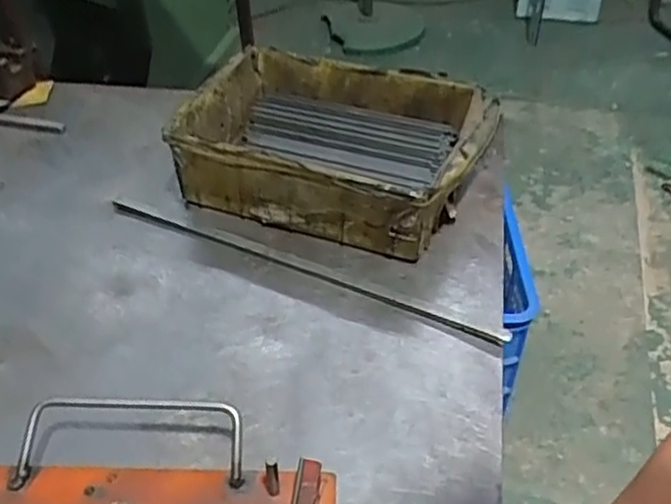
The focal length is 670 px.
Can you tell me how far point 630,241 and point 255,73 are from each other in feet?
4.03

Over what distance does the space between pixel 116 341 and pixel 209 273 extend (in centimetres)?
9.5

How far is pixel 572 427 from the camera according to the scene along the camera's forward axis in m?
1.22

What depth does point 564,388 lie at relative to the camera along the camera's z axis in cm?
127.7

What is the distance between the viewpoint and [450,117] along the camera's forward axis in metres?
0.66

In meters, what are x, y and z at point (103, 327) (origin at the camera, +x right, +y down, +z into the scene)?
(-0.173, 0.056, 0.504)

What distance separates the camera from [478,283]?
542 mm

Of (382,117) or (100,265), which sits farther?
(382,117)

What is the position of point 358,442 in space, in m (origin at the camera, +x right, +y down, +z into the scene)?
(0.015, 0.123, 0.435)

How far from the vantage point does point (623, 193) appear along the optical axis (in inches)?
69.18

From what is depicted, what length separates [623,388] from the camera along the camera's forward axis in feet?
4.18

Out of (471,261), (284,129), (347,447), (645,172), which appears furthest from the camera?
(645,172)

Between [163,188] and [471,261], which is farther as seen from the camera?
[163,188]

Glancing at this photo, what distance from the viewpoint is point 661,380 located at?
1285 millimetres

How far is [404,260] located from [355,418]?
152 millimetres

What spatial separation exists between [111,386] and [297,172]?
20.9 centimetres

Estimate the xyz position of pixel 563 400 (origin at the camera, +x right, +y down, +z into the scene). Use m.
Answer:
(0.424, 0.277, 1.255)

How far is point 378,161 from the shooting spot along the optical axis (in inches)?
24.96

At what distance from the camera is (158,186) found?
62.5cm

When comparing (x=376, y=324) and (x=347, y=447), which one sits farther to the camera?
(x=376, y=324)

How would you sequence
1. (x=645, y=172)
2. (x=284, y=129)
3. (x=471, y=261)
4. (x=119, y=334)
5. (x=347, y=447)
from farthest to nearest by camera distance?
(x=645, y=172) > (x=284, y=129) > (x=471, y=261) > (x=119, y=334) > (x=347, y=447)

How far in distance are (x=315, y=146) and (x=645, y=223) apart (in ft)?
3.80

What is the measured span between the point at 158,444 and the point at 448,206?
0.995 feet
